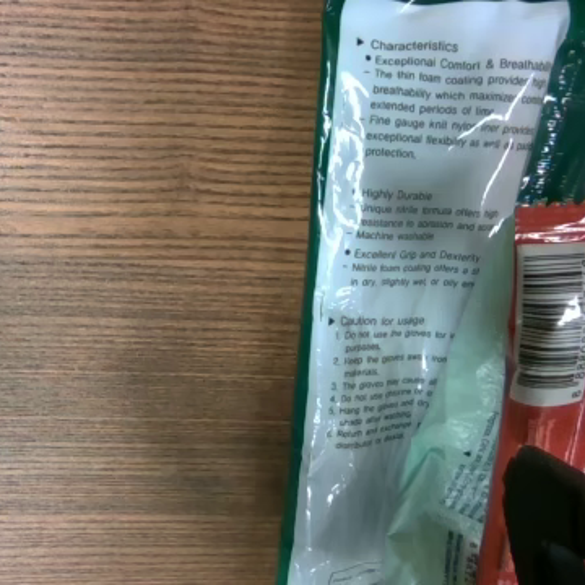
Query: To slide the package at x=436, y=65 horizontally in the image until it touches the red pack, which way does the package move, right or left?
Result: right
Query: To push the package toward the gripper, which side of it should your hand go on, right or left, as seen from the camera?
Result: right
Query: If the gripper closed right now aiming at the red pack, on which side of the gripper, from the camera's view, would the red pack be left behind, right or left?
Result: right
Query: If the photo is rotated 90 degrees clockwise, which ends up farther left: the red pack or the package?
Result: the red pack
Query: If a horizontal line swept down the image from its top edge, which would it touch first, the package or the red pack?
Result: the package
